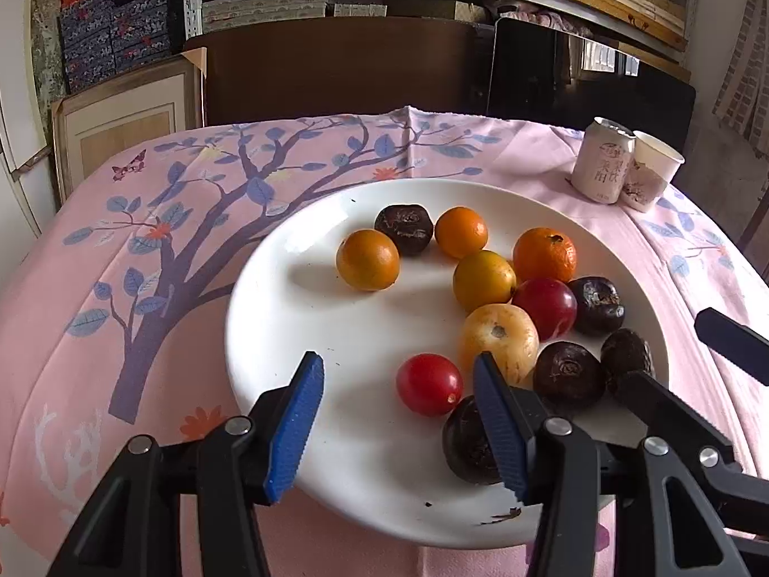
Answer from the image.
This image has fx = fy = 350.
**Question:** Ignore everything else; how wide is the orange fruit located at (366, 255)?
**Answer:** Approx. 3.7 centimetres.

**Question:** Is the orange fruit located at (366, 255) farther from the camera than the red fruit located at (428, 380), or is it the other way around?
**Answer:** The orange fruit.

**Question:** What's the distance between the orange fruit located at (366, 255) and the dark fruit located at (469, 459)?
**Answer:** Approx. 12.2 centimetres.

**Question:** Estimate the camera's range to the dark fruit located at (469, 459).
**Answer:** Approx. 12.2 centimetres.

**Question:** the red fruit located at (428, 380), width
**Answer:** Approx. 3.0 centimetres.

